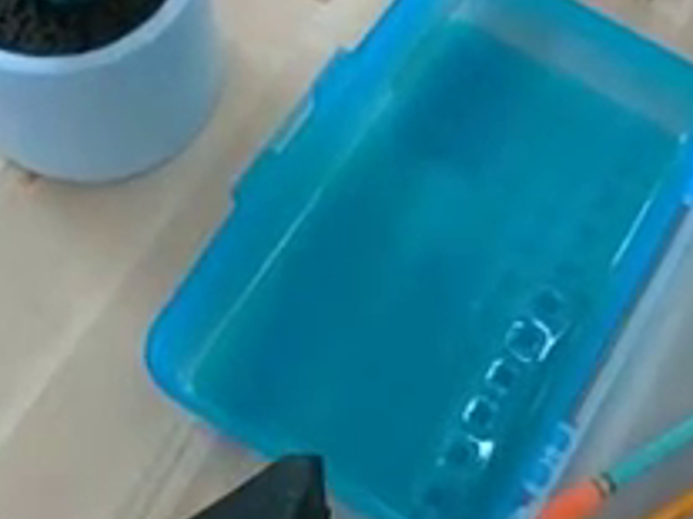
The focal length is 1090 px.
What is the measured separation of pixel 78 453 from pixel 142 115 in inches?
4.71

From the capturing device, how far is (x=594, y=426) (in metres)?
0.381

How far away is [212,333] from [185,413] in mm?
30

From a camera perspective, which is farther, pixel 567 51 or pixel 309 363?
pixel 567 51

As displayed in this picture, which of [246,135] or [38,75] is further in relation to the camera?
[246,135]

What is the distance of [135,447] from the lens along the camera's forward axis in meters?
0.380

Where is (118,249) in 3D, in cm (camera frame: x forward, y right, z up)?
(41.1, -8.3, 0.3)

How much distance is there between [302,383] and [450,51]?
153 millimetres

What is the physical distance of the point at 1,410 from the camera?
38.4 centimetres

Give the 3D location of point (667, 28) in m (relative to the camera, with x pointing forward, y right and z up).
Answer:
(0.459, 0.138, 0.099)

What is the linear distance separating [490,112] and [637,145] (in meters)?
0.061

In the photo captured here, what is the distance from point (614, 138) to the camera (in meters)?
0.431

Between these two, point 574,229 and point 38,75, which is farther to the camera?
point 574,229

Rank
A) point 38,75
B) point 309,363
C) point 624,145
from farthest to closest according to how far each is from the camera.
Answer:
point 624,145 > point 309,363 > point 38,75

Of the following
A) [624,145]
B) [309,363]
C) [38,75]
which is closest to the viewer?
[38,75]

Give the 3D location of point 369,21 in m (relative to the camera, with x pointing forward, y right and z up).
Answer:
(0.456, 0.011, 0.098)

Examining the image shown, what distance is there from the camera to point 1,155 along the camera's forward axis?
42.5 centimetres

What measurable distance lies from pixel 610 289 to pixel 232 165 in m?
0.152

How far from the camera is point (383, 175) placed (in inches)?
16.66

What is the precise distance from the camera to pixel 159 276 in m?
0.407

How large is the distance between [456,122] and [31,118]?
0.159 m

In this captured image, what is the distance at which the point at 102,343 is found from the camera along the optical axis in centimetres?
39.5

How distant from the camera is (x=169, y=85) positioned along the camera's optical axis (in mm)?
391
